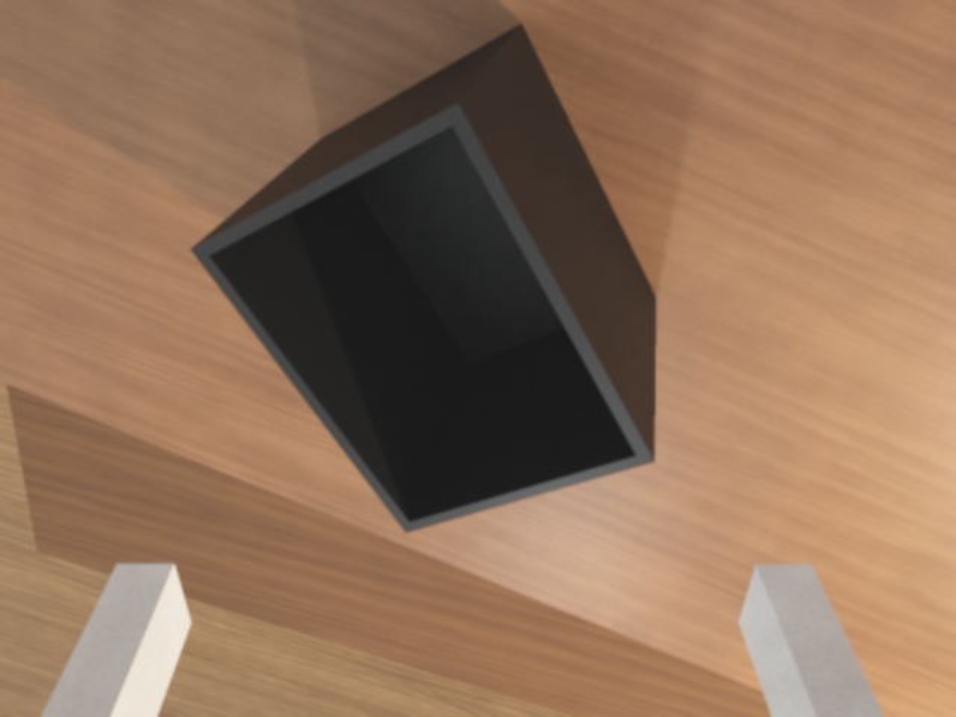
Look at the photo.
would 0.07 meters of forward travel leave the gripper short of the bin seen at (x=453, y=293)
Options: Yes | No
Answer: Yes
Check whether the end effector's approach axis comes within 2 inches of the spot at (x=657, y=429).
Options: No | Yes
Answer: No
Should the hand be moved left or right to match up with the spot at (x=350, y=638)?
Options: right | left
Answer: left
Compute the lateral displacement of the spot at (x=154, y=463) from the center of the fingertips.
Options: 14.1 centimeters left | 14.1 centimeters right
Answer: 14.1 centimeters left
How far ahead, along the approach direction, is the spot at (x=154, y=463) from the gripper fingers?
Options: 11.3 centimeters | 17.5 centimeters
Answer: 17.5 centimeters
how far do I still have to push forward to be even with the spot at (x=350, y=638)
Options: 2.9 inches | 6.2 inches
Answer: 6.2 inches
